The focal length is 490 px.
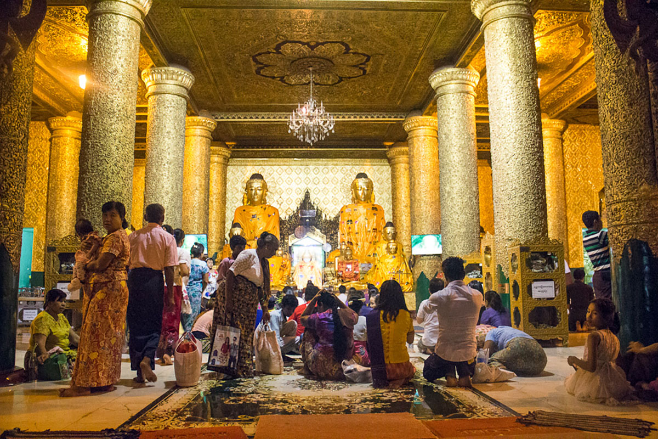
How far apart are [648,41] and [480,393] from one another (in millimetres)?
2904

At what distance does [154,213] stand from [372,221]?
9099 millimetres

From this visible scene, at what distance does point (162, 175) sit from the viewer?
902 cm

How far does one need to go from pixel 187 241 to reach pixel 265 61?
4.19m

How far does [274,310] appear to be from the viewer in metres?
5.89

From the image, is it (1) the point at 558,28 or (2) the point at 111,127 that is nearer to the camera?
(2) the point at 111,127

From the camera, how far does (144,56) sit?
9.59 m

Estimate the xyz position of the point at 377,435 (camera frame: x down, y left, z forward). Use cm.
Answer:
(118, -27, 271)

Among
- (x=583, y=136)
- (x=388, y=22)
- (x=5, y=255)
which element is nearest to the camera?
(x=5, y=255)

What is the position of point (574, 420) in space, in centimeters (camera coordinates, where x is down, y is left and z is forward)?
(120, -147, 296)

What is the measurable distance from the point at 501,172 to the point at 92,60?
214 inches

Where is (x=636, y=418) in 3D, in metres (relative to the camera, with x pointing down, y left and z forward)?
(1.20, -1.85, 2.97)

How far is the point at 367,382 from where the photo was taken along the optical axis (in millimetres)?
4352

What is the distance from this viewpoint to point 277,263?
11742 mm

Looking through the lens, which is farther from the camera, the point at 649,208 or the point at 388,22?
the point at 388,22

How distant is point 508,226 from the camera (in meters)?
6.38

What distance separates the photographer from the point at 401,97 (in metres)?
12.1

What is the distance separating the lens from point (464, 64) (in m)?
9.74

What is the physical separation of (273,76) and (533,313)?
7374mm

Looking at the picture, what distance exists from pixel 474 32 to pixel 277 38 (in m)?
3.55

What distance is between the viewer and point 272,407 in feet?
11.2

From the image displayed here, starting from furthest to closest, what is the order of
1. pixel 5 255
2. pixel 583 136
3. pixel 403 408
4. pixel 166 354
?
pixel 583 136
pixel 166 354
pixel 5 255
pixel 403 408
